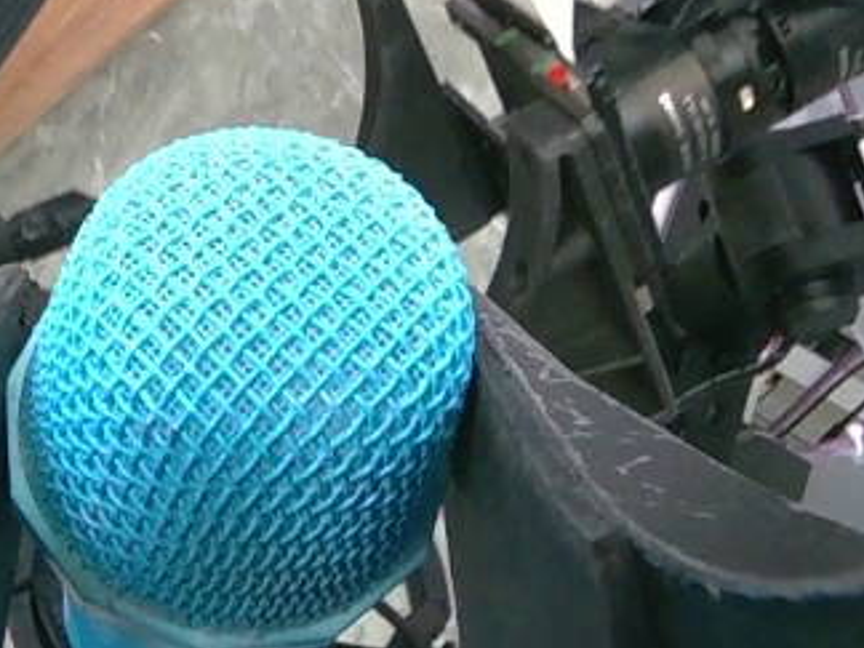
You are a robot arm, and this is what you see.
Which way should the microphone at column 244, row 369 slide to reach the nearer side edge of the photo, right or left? Left
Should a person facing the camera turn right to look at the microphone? Yes
